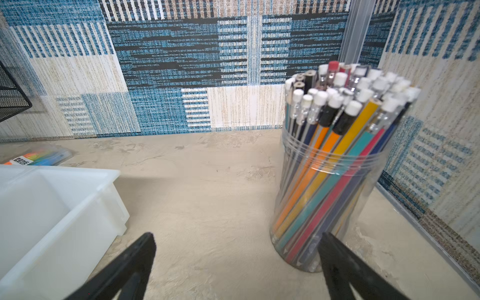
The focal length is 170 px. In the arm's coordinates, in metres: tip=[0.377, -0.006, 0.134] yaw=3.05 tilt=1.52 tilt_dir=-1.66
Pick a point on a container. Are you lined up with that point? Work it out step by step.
Container: at (84, 223)
Going straight down, the gripper lands: below the picture
Error right in the picture ≈ -0.156 m
Error up in the picture ≈ 0.058 m
Picture right, in the arm's axes = (cos(yaw), sin(yaw)) = (cos(3.05), sin(3.05)) = (-0.996, 0.091)
Picture up, in the arm's axes = (-sin(yaw), cos(yaw)) = (-0.091, -0.996)
Move = error right × picture right + error up × picture up = -0.156 × (-0.996, 0.091) + 0.058 × (-0.091, -0.996) = (0.150, -0.072) m
Target = tip + move = (0.377, -0.006) + (0.150, -0.072) = (0.527, -0.078) m
Distance to move = √(0.150² + (-0.072)²) = 0.166 m
Lined up (within 0.02 m)? 0.166 ≥ 0.02, so no
